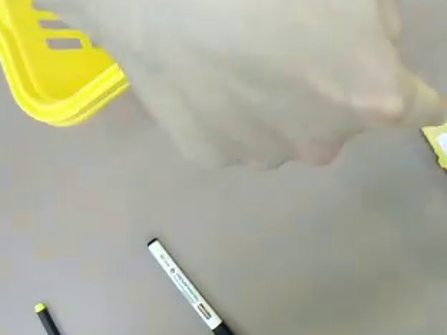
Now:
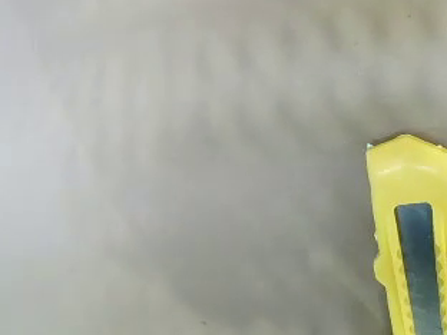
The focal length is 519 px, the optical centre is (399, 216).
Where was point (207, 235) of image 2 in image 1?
[379, 178]
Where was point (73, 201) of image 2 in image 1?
[316, 188]
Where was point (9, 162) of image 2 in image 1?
[276, 185]
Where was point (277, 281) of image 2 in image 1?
[411, 185]
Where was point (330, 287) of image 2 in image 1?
[431, 179]
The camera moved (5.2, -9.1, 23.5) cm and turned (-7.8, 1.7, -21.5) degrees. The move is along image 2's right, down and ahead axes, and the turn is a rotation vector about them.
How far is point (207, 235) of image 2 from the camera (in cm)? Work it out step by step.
Same point in image 1: (379, 178)
Lens distortion: too large to triangulate
Estimated depth ≈ 14.4 cm
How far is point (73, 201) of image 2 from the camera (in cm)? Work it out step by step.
Same point in image 1: (316, 188)
Lens distortion: too large to triangulate
Estimated depth ≈ 14.2 cm
